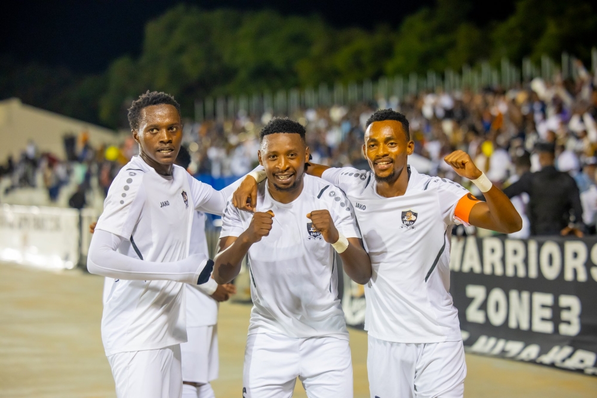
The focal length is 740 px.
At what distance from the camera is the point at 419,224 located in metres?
4.15

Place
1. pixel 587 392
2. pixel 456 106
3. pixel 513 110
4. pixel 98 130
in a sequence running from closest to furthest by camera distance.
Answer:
pixel 587 392, pixel 513 110, pixel 456 106, pixel 98 130

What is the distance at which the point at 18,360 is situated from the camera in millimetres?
8609

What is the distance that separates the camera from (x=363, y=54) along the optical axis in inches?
2613

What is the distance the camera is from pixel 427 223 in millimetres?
4152

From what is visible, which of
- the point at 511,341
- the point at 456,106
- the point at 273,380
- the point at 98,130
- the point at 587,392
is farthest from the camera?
the point at 98,130

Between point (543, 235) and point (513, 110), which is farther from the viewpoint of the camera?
point (513, 110)

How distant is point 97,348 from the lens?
925 cm

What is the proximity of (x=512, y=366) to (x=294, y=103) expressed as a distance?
33.6m

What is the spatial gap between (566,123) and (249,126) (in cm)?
2125

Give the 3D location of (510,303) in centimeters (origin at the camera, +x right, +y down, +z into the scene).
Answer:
(238, 117, 829)

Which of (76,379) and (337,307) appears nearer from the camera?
(337,307)

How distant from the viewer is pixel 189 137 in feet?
133

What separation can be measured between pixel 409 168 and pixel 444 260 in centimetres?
59

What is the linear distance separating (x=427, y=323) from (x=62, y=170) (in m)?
30.0

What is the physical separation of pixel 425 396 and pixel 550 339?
14.4 ft

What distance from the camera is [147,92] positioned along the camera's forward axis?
4219 millimetres

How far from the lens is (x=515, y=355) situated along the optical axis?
8.22 m

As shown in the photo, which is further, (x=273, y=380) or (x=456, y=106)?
(x=456, y=106)

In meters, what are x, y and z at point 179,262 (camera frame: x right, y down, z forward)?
(-0.60, 0.32, 3.74)

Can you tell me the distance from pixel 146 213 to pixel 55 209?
13.8 m

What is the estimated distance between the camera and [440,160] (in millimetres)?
15773

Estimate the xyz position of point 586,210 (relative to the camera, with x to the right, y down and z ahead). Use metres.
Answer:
(4.12, 0.16, 10.54)
